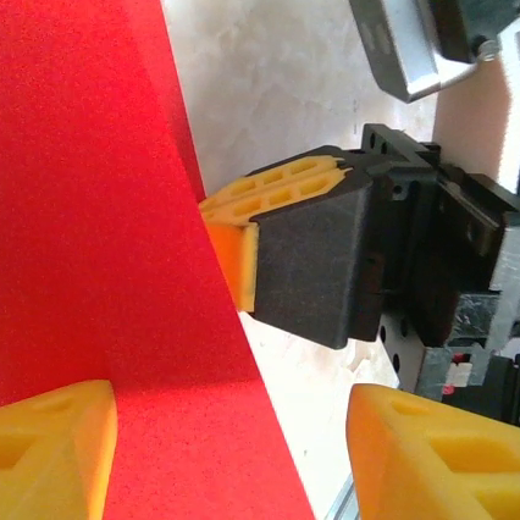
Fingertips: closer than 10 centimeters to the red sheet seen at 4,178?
Yes.
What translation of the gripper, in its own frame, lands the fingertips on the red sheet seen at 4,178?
Left by 3.9 centimeters, up by 4.4 centimeters, forward by 0.9 centimeters.
